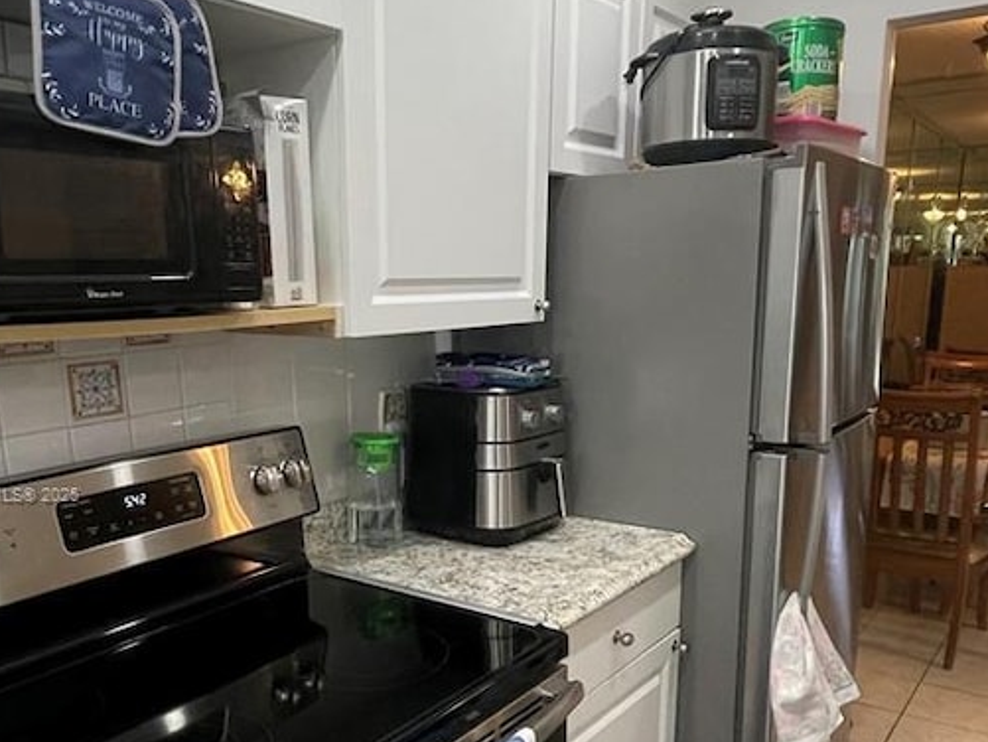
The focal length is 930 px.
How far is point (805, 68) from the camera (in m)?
2.061
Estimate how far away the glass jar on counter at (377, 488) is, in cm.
194.7
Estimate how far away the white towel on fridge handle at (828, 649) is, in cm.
203.2
